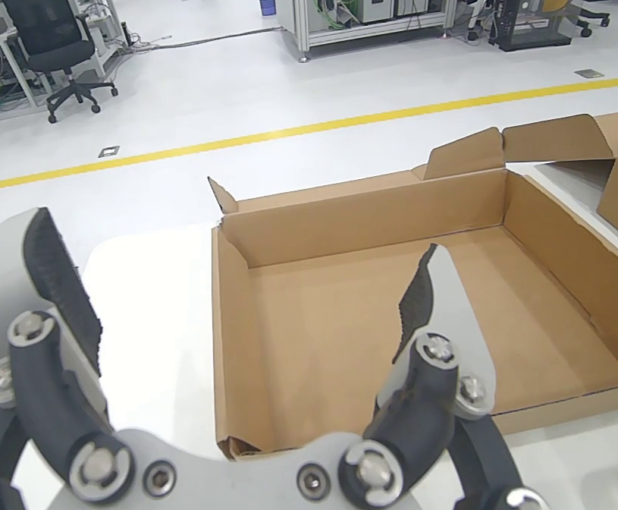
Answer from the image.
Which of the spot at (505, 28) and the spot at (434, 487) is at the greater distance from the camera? the spot at (505, 28)
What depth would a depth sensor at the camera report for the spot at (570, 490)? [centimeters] 26.3 cm
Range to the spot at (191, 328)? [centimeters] 36.8 cm
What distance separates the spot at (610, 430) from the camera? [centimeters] 28.9 cm
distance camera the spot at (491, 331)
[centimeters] 34.8 cm
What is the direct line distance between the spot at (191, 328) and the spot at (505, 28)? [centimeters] 331.2 cm
